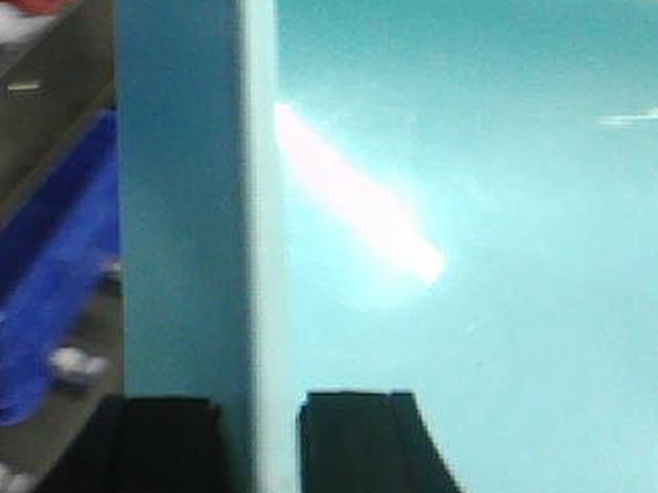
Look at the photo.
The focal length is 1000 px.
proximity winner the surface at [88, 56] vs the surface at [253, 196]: The surface at [253, 196]
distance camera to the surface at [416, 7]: 25.0 centimetres
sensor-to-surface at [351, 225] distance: 23.6 centimetres
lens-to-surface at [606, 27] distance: 26.2 centimetres
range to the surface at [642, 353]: 24.0 centimetres
